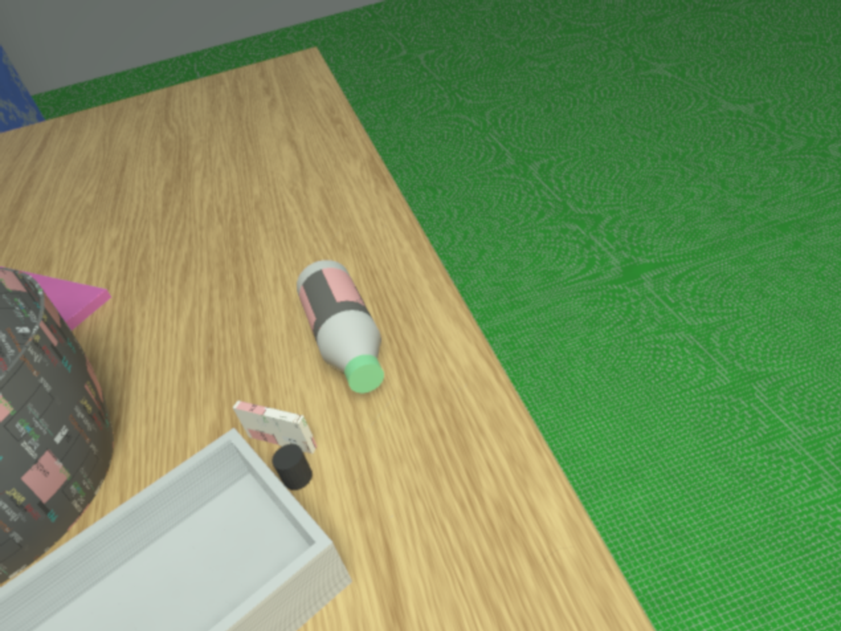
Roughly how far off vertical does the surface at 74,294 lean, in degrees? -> 90°
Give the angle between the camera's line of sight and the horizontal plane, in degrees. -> 39°
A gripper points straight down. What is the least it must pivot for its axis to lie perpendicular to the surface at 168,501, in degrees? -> 90°
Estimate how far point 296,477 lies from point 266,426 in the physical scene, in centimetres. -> 5.4 centimeters
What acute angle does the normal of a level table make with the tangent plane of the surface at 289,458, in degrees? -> 89°
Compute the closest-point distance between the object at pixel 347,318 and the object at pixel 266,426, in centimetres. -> 4.7 centimeters
